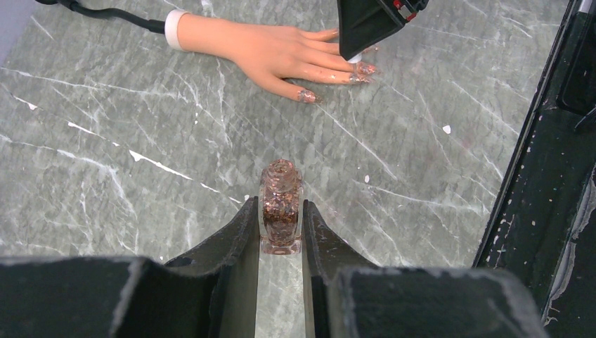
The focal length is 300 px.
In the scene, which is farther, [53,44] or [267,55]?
[53,44]

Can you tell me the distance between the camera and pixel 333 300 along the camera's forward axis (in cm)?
3.8

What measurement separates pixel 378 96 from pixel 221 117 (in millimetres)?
198

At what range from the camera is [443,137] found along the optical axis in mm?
343

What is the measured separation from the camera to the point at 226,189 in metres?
0.371

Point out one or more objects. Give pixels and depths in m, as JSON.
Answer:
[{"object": "polish bottle", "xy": [281, 190], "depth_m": 0.133}]

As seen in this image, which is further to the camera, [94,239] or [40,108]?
[40,108]

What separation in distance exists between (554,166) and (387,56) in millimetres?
217

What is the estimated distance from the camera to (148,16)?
437 millimetres

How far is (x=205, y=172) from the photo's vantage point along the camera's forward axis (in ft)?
1.243

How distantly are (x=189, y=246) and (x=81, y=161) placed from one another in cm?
19.9

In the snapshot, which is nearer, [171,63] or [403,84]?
[403,84]

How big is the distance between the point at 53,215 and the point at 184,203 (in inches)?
7.41

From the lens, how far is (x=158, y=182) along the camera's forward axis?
0.387 m

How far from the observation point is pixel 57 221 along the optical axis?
1.307ft

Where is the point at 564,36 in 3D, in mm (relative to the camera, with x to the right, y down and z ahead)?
(304, -152, 343)

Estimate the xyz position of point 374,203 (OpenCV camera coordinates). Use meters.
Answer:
(0.087, 0.037, 0.341)

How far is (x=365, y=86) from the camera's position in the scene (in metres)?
0.368
